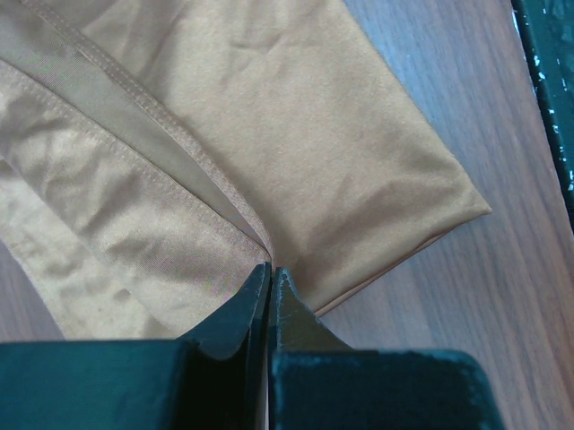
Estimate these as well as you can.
Query: How far back from the point at (430, 43) is the point at (15, 224) along the optical axis? Tell me briefly.
Result: Something like 3.2 cm.
Query: distance camera the point at (110, 169)
Tell me briefly.
Result: Roughly 19.4 cm from the viewpoint.
Query: How far away from the viewer does the point at (17, 129) sit? Tell me briefly.
Result: I'd say 19.7 cm.
Query: What's the depth to the point at (260, 140)? Tell me briefly.
Result: Its depth is about 18.5 cm.
Query: Let me know the depth of the point at (69, 317). Tell me briefly.
Result: The camera is 20.6 cm from the point at (69, 317).
